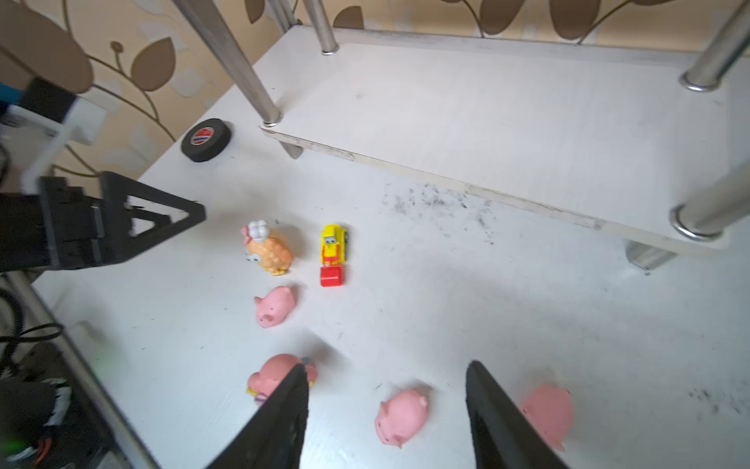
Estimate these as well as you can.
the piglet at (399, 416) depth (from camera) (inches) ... 9
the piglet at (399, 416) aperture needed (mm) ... 40
